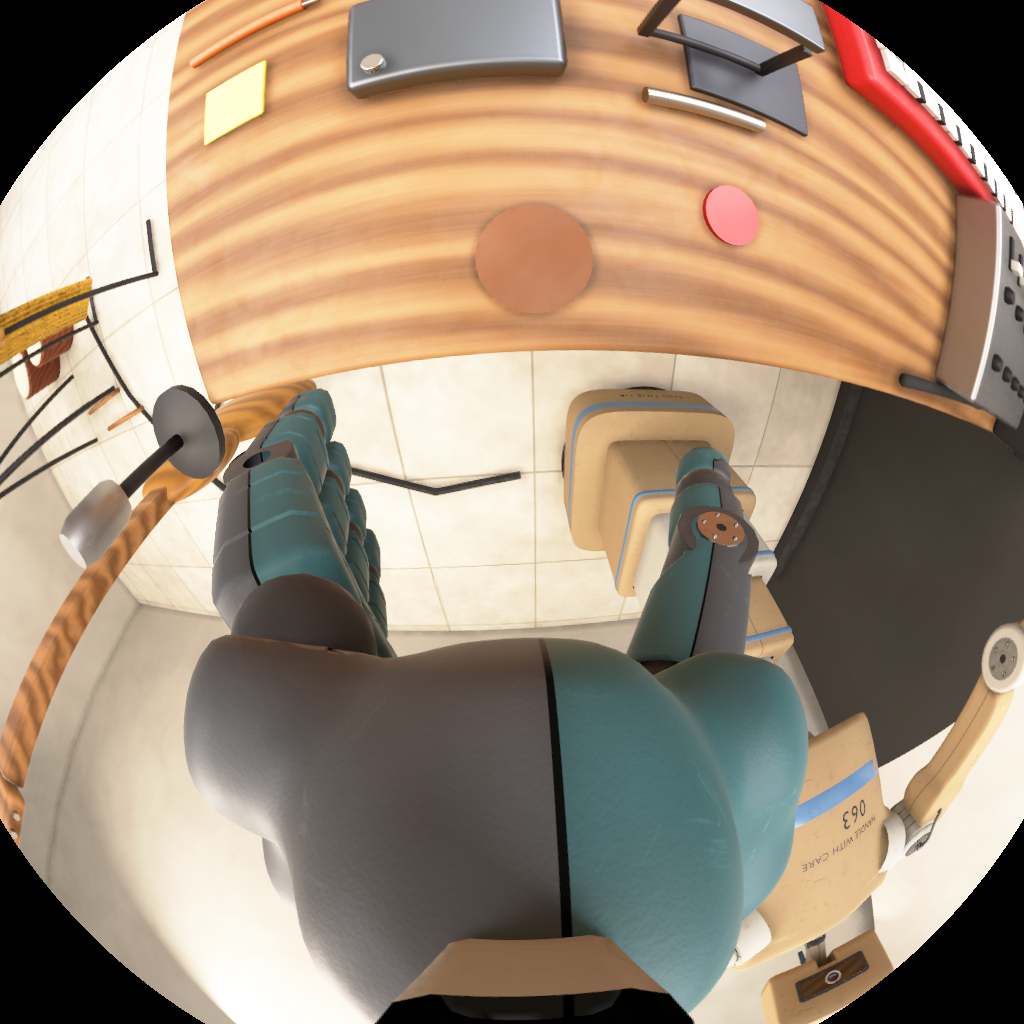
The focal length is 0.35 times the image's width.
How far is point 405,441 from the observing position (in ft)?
3.716

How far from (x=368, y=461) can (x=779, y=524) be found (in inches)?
72.55

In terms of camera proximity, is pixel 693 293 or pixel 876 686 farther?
pixel 876 686

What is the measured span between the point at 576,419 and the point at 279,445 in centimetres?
93.8

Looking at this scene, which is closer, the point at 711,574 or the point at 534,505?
the point at 711,574

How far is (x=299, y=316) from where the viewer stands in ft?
0.793

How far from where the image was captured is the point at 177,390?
0.251 metres

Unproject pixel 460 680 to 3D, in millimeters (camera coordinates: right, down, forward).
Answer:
(-5, 16, 31)

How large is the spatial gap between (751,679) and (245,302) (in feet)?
1.296

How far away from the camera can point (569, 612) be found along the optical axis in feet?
5.719

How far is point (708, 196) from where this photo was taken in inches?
7.03

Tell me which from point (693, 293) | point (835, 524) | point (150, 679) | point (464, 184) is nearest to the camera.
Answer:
point (464, 184)

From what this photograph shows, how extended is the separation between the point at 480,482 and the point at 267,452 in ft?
3.700

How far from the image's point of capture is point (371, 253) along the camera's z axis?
0.217 m

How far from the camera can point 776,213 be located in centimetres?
17.8

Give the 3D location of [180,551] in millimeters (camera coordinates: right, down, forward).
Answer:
(-1911, 228, 1442)

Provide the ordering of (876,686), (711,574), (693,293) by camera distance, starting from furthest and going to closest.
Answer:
(876,686)
(693,293)
(711,574)

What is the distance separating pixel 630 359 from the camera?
0.977 metres

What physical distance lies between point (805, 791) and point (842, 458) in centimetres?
146.3

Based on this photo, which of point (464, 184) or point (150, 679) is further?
point (150, 679)

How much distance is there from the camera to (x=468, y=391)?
1.036m

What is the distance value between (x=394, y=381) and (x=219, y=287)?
82.1 centimetres

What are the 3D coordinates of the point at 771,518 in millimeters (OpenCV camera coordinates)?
(1230, 31, 1400)
